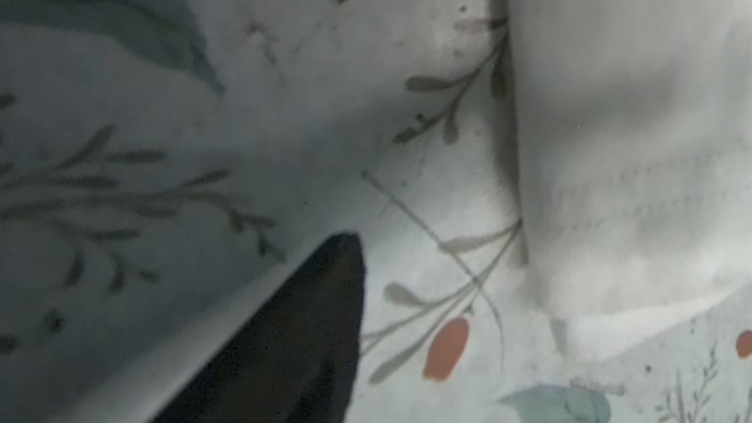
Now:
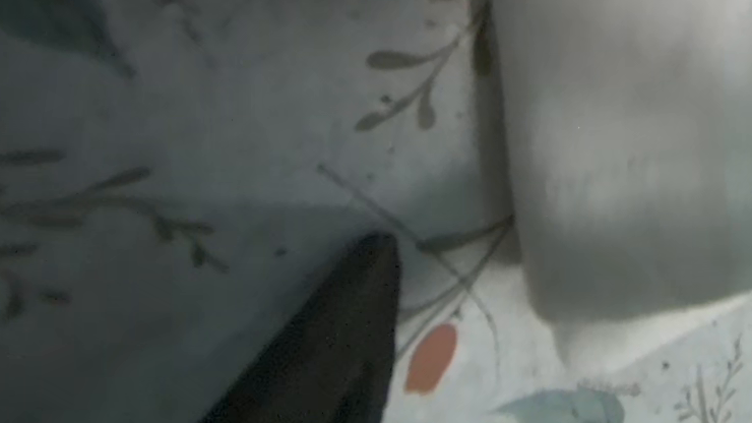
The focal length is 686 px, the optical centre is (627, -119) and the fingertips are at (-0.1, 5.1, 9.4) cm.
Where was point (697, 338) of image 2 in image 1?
[677, 343]
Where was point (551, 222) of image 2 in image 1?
[554, 225]
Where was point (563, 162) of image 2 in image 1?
[566, 173]
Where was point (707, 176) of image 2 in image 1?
[687, 188]
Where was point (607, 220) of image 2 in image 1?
[602, 224]
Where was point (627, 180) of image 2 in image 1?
[619, 190]
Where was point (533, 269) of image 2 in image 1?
[536, 270]
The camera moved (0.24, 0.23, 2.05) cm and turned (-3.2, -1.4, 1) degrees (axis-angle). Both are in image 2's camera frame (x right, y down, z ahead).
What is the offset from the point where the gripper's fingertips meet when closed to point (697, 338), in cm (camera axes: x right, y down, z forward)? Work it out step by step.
Match in image 1: (677, 343)
Lens distortion: small
With the camera's turn undone = (677, 343) rotated by (3.2, 1.4, -1) degrees = (699, 289)
Parallax in y = 289 - 338 = -49 px
Pixels from centre = 289 - (-119) = 408 px
Depth = (focal length * move down - pixels from centre * move ahead) / parallax = (686 * 0.23 - 408 * 2.05) / (-49) = (157.78 - 836.4) / (-49) = -678.62 / (-49) = 13.8 cm
Right of the camera: about 1.4 cm
Down from the camera: about 8.6 cm
Offset = (right, down, depth) - fingertips = (1.4, 8.6, 13.8) - (-0.1, 5.1, 9.4) = (1.5, 3.5, 4.4) cm
Would the fingertips close on that exact spot? no
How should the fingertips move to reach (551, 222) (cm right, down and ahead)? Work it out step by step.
Match in image 1: (554, 225)
Lens distortion: small, but non-square pixels can throw off triangulation
Estimated depth: about 9.7 cm
Right of the camera: about -1.1 cm
Down from the camera: about 4.5 cm
Offset = (right, down, depth) - fingertips = (-1.1, 4.5, 9.7) - (-0.1, 5.1, 9.4) = (-1.0, -0.6, 0.3) cm
Would the fingertips close on that exact spot? maybe
